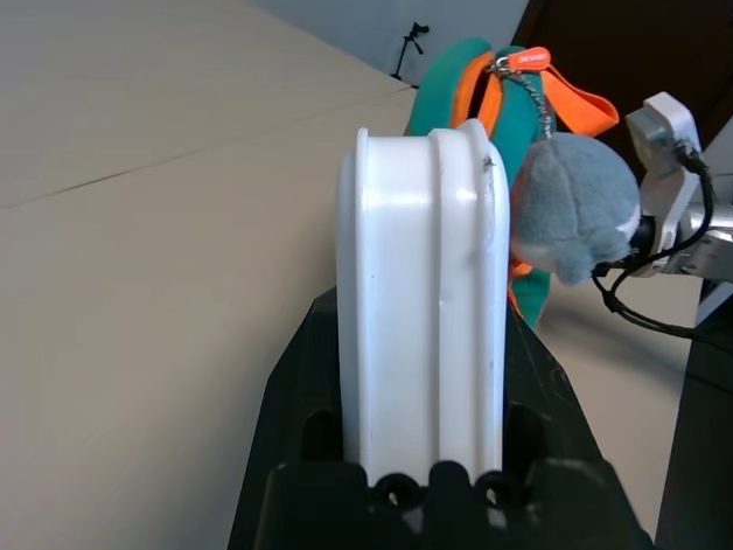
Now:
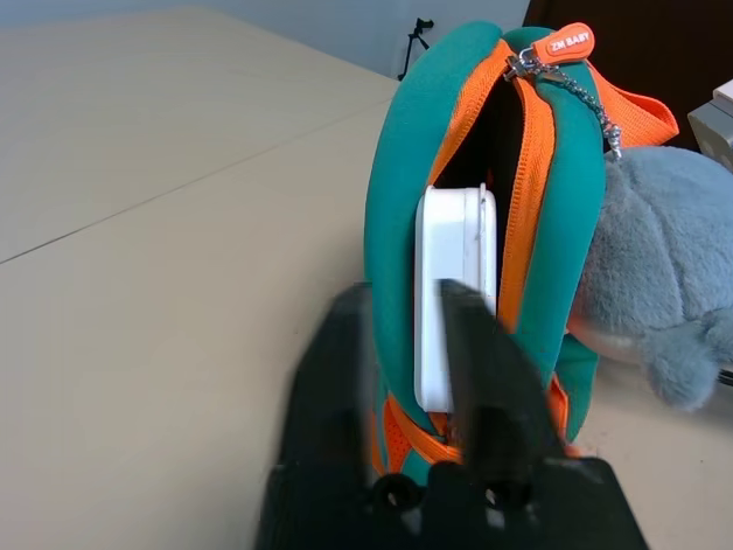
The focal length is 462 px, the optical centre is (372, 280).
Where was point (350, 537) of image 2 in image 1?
on the gripper
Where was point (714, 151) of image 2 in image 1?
[641, 145]
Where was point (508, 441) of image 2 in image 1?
on the gripper
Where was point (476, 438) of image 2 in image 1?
on the gripper
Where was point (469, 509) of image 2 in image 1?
on the gripper
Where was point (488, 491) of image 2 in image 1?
on the gripper
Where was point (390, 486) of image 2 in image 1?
on the gripper
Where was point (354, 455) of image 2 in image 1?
on the gripper
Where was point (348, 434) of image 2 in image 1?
on the gripper
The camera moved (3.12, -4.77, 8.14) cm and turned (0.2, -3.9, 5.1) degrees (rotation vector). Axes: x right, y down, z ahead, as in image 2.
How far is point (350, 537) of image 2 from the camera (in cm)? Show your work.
In image 1: it moves with the camera, so can't triangulate
Depth ≈ 5.8 cm
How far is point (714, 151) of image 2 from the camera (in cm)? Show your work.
In image 1: (641, 145)
Lens distortion: small
Without the rotation = (641, 145) rotated by (-0.2, 3.9, -5.1) degrees = (671, 115)
Shift in x = 671 − 714 = -43 px
Pixels from centre = 671 − 372 = 299 px
Depth = (focal length × move right − pixels from centre × move ahead) / shift = (462 × 3.12 − 299 × 8.14) / (-43) = (1441.44 − 2433.86) / (-43) = -992.42 / (-43) = 23.1 cm
